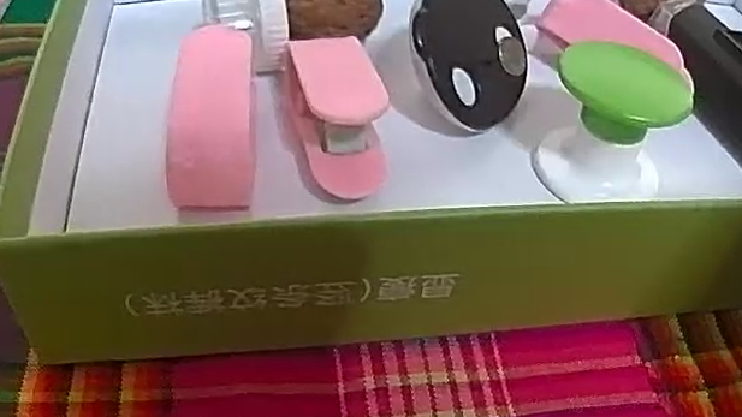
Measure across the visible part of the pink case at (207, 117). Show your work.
Real span ≈ 1.9 cm
Edges: (167, 117), (254, 117)
Span in the image = 254 - 167 = 87 px
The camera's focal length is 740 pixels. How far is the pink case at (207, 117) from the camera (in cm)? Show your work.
Depth = focal length · real span / span in the image = 740 · 1.9 / 87 = 16.2 cm
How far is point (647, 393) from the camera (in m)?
0.138
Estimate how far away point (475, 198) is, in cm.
17.2
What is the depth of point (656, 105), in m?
0.148
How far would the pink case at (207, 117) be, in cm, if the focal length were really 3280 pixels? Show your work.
Depth = focal length · real span / span in the image = 3280 · 1.9 / 87 = 71.6 cm
